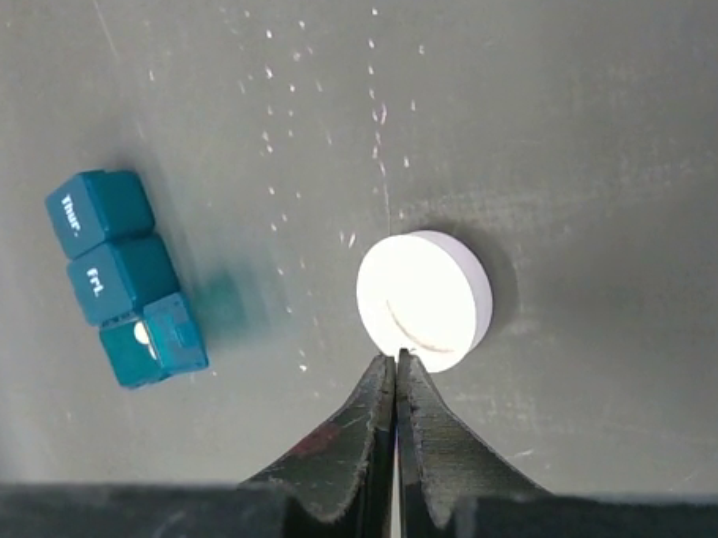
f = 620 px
depth of the surface at column 717, row 128	0.125 metres
the surface at column 531, row 194 z distance from camera	0.156 metres
further back: the surface at column 7, row 172 or the surface at column 524, row 60	the surface at column 7, row 172
